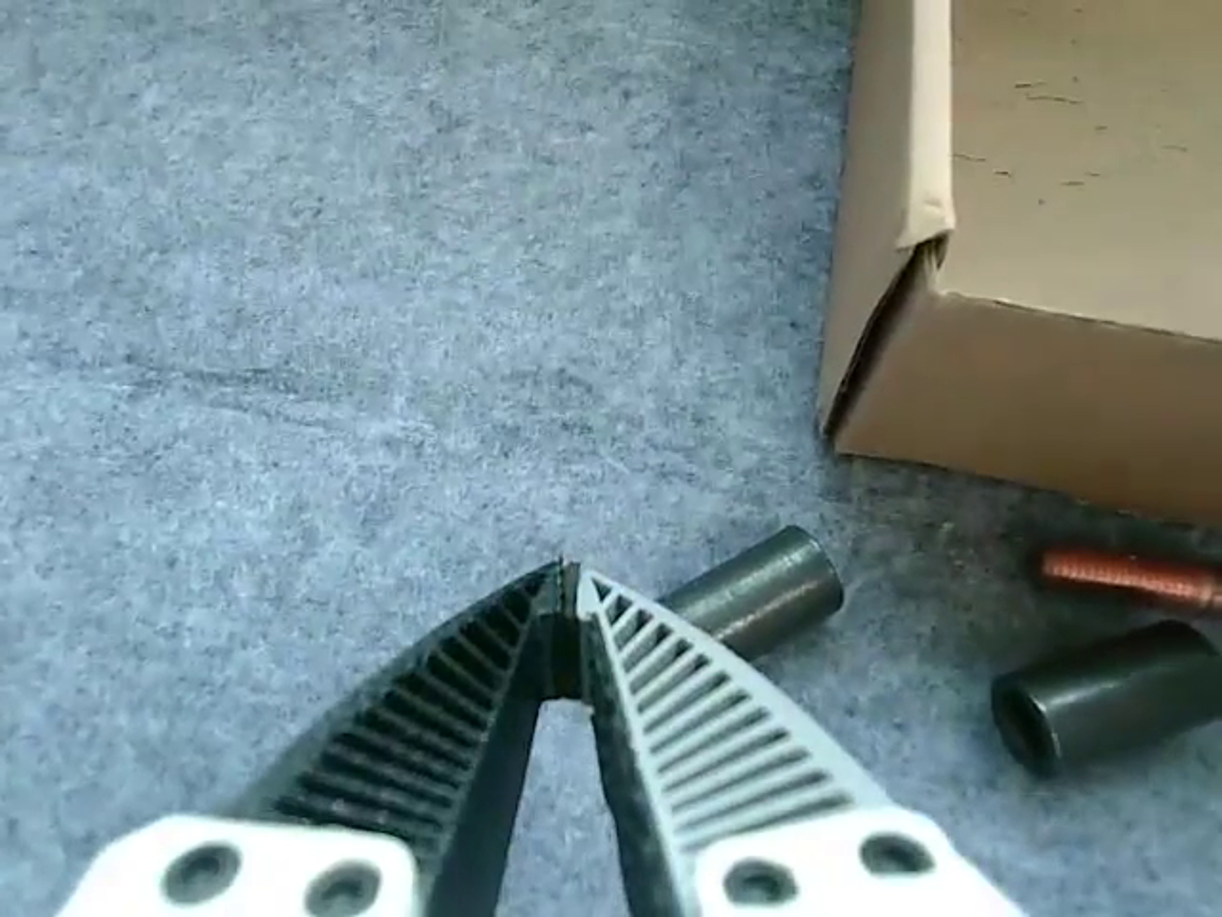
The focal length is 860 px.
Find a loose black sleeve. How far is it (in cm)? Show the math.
Position in the image: (764, 587)
Edge pixels: (732, 559), (780, 641)
Size in the image = √((780 − 732)² + (641 − 559)²) = 95 px
Actual size ≈ 1.6 cm
Depth = focal length × actual size ÷ size in the image = 860 × 1.6 ÷ 95 = 14.5 cm
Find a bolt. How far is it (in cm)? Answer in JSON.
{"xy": [1131, 572], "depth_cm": 15.6}
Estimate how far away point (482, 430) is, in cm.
17.8
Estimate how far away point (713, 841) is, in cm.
7.6
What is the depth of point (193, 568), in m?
0.167
